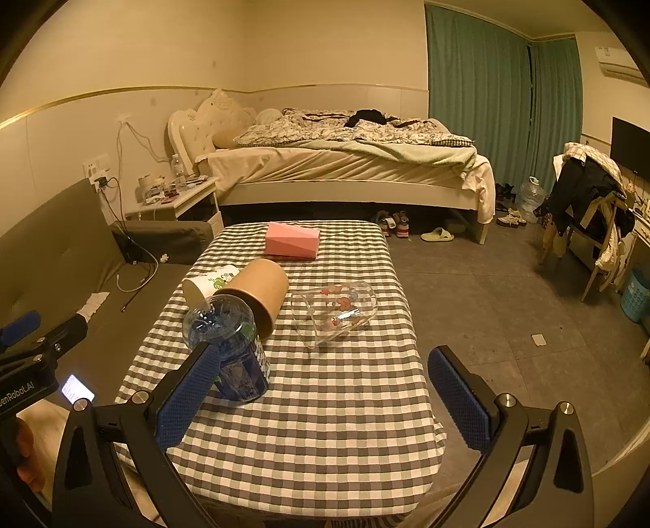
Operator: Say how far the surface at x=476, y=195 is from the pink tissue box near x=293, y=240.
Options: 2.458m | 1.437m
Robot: 1.437m
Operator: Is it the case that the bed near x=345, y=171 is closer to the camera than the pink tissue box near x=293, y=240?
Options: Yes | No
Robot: No
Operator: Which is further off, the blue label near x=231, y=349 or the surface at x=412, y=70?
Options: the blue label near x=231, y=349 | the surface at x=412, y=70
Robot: the surface at x=412, y=70
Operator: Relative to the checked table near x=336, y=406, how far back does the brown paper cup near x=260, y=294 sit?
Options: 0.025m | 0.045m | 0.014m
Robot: 0.045m
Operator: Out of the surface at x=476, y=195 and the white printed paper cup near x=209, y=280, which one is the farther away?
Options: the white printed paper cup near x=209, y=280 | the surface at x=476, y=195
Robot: the surface at x=476, y=195
